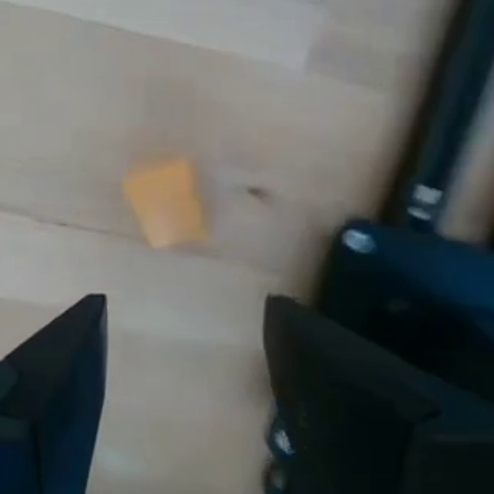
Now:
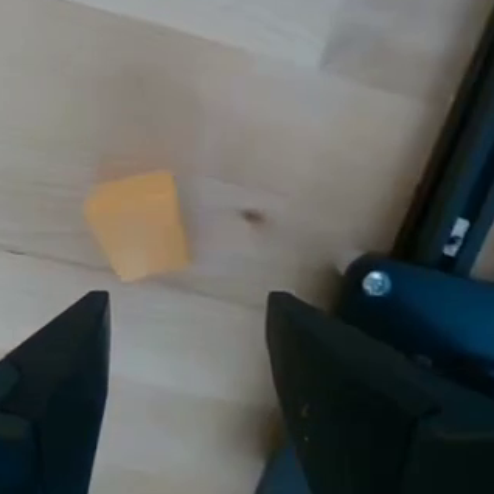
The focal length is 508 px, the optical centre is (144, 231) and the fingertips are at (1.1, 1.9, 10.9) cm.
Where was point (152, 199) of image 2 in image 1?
[173, 180]
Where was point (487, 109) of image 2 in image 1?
[446, 98]
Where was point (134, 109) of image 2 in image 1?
[159, 109]
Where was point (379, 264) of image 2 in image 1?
[365, 228]
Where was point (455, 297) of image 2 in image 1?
[431, 254]
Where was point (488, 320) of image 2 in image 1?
[458, 272]
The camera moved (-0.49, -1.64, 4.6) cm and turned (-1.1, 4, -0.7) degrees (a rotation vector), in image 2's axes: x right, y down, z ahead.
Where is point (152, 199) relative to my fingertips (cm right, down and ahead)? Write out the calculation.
In image 1: (173, 180)
Lens distortion: small
Corrected for the turn = (173, 180) rotated by (1.1, -4, 0.7) degrees = (138, 170)
Parallax in y = 170 - 199 = -29 px
Pixels from centre = 170 - 231 = -61 px
Depth = (focal length * move down - pixels from centre * move ahead) / parallax = (508 * (-1.64) - (-61) * 4.6) / (-29) = (-833.12 - (-280.6)) / (-29) = -552.52 / (-29) = 19.1 cm
Right of the camera = (x - centre x) * depth / focal length = (152 - 144) * 19.1 / 508 = 0.3 cm
Down from the camera = (y - centre y) * depth / focal length = (199 - 231) * 19.1 / 508 = -1.2 cm
Offset = (right, down, depth) - fingertips = (0.3, -1.2, 19.1) - (1.1, 1.9, 10.9) = (-0.8, -3.1, 8.2) cm
Between the fingers? no
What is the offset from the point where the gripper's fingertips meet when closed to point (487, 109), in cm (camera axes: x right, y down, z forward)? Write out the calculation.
In image 1: (446, 98)
Lens distortion: small
Corrected for the turn = (446, 98) rotated by (1.1, -4, 0.7) degrees = (403, 96)
Parallax in x = 403 - 487 = -84 px
Pixels from centre = 403 - 144 = 259 px
Depth = (focal length * move right - pixels from centre * move ahead) / parallax = (508 * (-0.49) - 259 * 4.6) / (-84) = (-248.92 - 1191.4) / (-84) = -1440.32 / (-84) = 17.1 cm
Right of the camera: about 11.7 cm
Down from the camera: about -4.2 cm
Offset = (right, down, depth) - fingertips = (11.7, -4.2, 17.1) - (1.1, 1.9, 10.9) = (10.6, -6.1, 6.2) cm
Between the fingers? no
